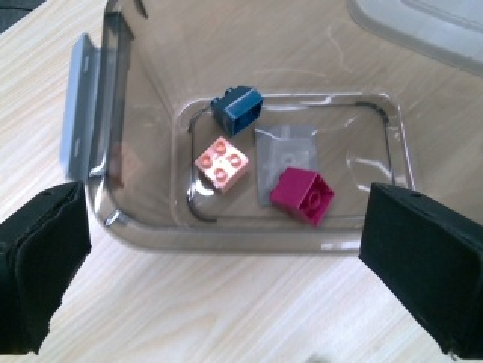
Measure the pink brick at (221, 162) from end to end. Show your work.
Actual size ≈ 3.4 cm
Edges: (207, 148), (237, 178)
Size in the image = √((237 - 207)² + (178 - 148)²) = 42 px
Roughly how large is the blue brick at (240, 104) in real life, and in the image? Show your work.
Actual size ≈ 4.1 cm
Edges: (217, 123), (257, 92)
Size in the image = √((257 - 217)² + (123 - 92)²) = 51 px
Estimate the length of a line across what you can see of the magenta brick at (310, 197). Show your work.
Actual size ≈ 4.2 cm
Edges: (278, 180), (328, 207)
Size in the image = √((328 - 278)² + (207 - 180)²) = 57 px
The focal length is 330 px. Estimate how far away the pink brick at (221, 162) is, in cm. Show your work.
Distance from the camera = focal length × actual size / size in the image = 330 × 3.4 / 42 = 26.7 cm
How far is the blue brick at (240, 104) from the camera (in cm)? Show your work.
Distance from the camera = focal length × actual size / size in the image = 330 × 4.1 / 51 = 26.5 cm
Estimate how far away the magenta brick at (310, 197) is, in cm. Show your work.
Distance from the camera = focal length × actual size / size in the image = 330 × 4.2 / 57 = 24.3 cm
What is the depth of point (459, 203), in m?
0.260
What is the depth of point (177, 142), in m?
0.294
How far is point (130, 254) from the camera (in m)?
0.275
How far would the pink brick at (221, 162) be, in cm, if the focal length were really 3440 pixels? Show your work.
Distance from the camera = focal length × actual size / size in the image = 3440 × 3.4 / 42 = 278.5 cm
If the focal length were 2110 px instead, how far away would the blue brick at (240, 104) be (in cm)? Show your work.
Distance from the camera = focal length × actual size / size in the image = 2110 × 4.1 / 51 = 169.6 cm
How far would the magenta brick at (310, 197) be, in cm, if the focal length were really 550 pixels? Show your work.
Distance from the camera = focal length × actual size / size in the image = 550 × 4.2 / 57 = 40.5 cm
